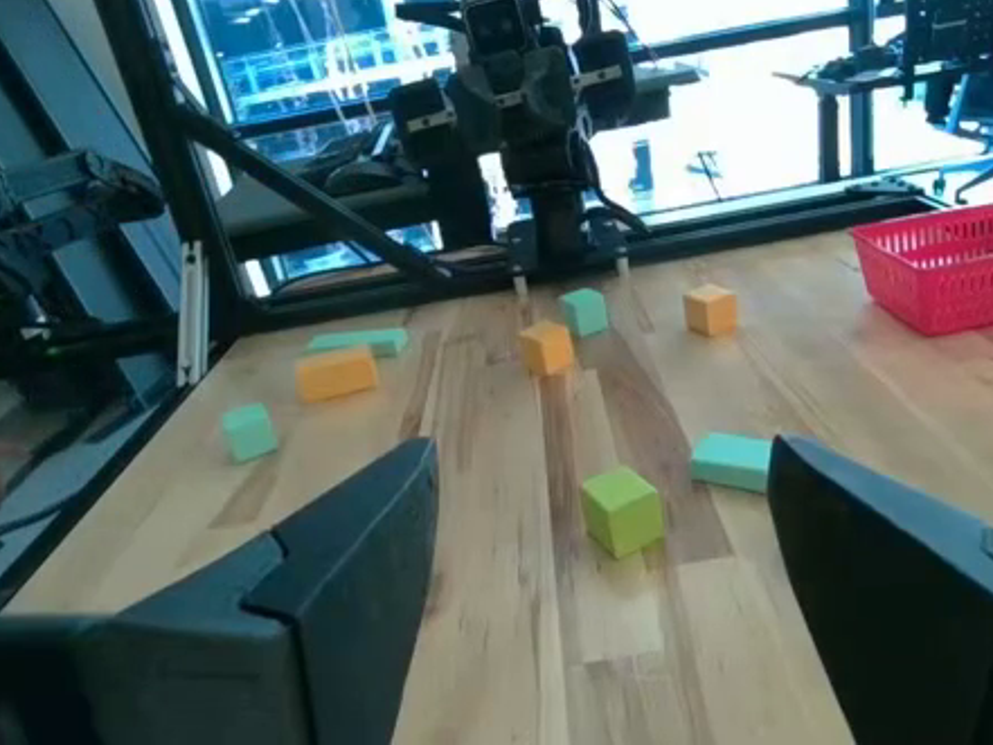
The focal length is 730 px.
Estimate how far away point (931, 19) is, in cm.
223.7
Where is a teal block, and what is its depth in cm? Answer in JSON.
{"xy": [730, 460], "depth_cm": 39.9}
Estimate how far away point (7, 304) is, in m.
0.77
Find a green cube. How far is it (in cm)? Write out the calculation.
Location: (620, 507)
Edges: (609, 470), (636, 551)
Size in the image = √((636 - 609)² + (551 - 470)²) = 85 px
True size ≈ 4.2 cm
Distance = focal length × true size / size in the image = 730 × 4.2 / 85 = 36.1 cm
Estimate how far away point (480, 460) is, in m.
0.47
